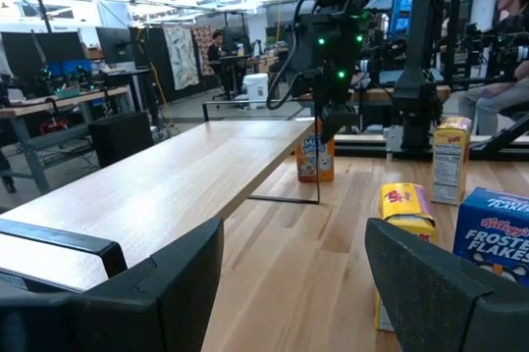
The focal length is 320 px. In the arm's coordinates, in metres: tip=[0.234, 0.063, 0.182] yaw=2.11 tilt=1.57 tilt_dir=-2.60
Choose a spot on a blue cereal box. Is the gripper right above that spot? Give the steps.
Blue cereal box: at (515, 228)
Going straight down, the gripper lands: below the image
Error right in the image ≈ 0.174 m
Error up in the image ≈ 0.123 m
Image right, in the arm's axes = (cos(yaw), sin(yaw)) = (cos(2.11), sin(2.11)) = (-0.513, 0.858)
Image up, in the arm's axes = (-sin(yaw), cos(yaw)) = (-0.858, -0.513)
Move = error right × image right + error up × image up = 0.174 × (-0.513, 0.858) + 0.123 × (-0.858, -0.513) = (-0.195, 0.086) m
Target = tip + move = (0.234, 0.063) + (-0.195, 0.086) = (0.039, 0.149) m
Length of the move = √((-0.195)² + 0.086²) = 0.213 m
Lined up (within 0.02 m)? 0.213 ≥ 0.02, so no
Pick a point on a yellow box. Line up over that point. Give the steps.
Yellow box: at (451, 134)
Going straight down, the gripper lands: below the image
Error right in the image ≈ 0.251 m
Error up in the image ≈ 0.365 m
Image right, in the arm's axes = (cos(yaw), sin(yaw)) = (cos(2.11), sin(2.11)) = (-0.513, 0.858)
Image up, in the arm's axes = (-sin(yaw), cos(yaw)) = (-0.858, -0.513)
Move = error right × image right + error up × image up = 0.251 × (-0.513, 0.858) + 0.365 × (-0.858, -0.513) = (-0.442, 0.028) m
Target = tip + move = (0.234, 0.063) + (-0.442, 0.028) = (-0.208, 0.091) m
Length of the move = √((-0.442)² + 0.028²) = 0.443 m
Already lined up (within 0.02 m)? 0.443 ≥ 0.02, so no
